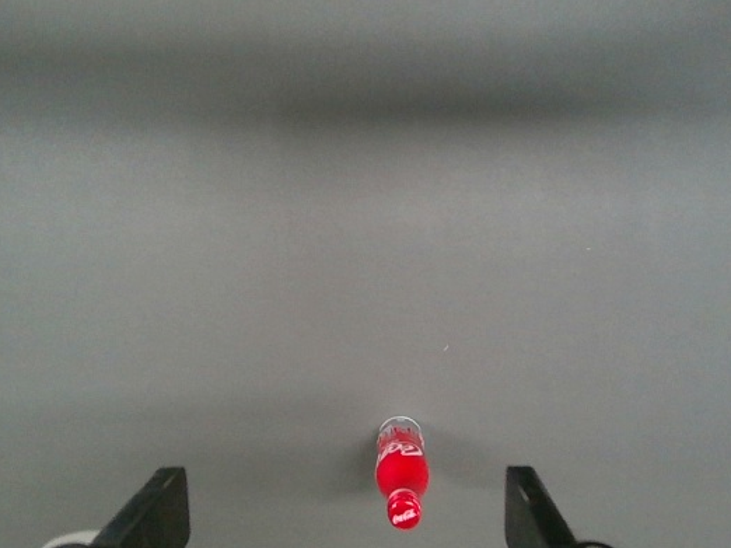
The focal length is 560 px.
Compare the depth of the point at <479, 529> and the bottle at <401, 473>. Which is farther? The point at <479, 529>
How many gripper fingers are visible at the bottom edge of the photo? Two fingers
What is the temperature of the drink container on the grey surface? The photo can't show its temperature, so I can't tell.
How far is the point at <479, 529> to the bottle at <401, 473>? Roughly 17.1 centimeters
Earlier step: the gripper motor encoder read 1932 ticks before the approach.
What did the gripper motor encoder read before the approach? 1932 ticks
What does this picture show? A small red Coca-Cola bottle lies on a plain grey surface between two dark gripper fingers.
